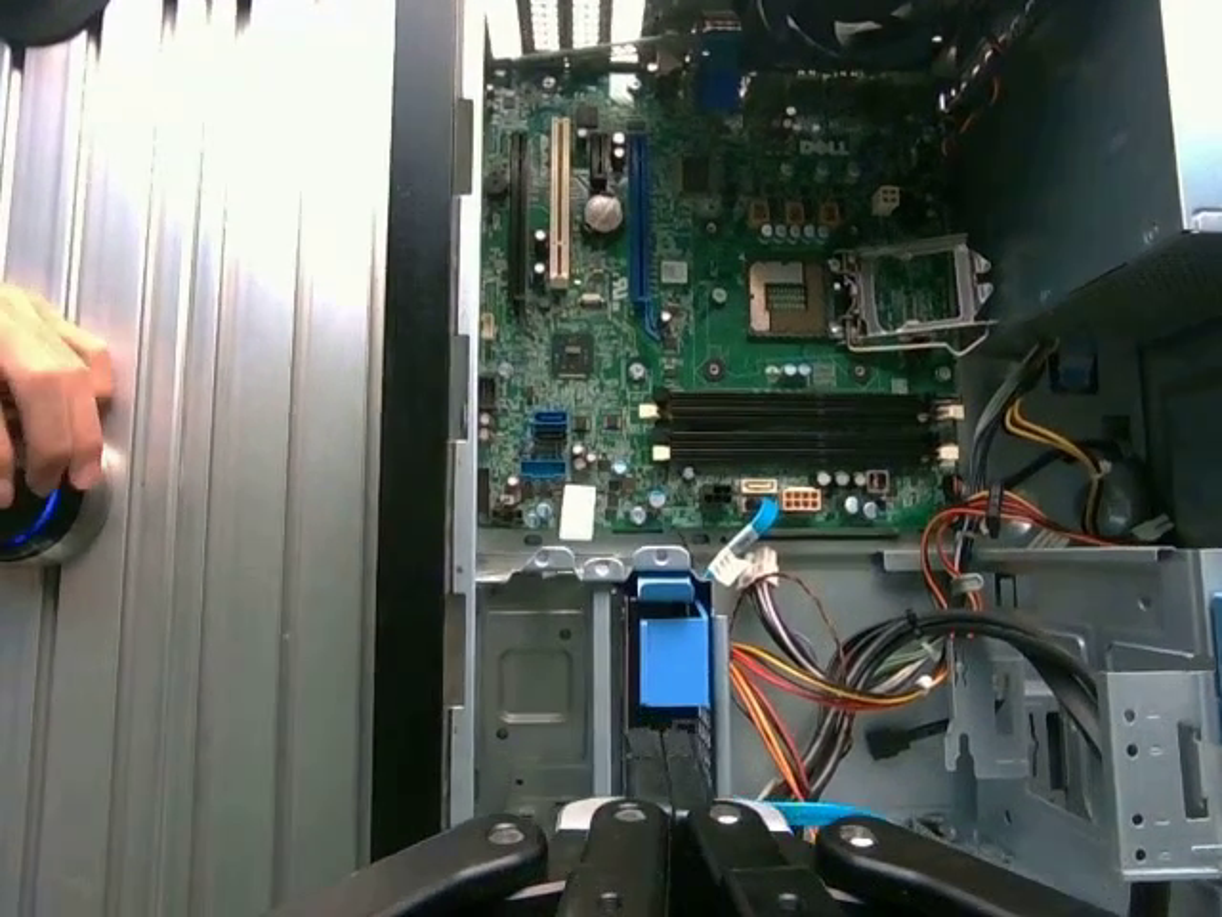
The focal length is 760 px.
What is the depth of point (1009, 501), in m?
0.341
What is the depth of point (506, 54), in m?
0.387
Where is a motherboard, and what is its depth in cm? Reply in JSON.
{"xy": [718, 268], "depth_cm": 38.6}
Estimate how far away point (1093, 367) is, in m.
0.394
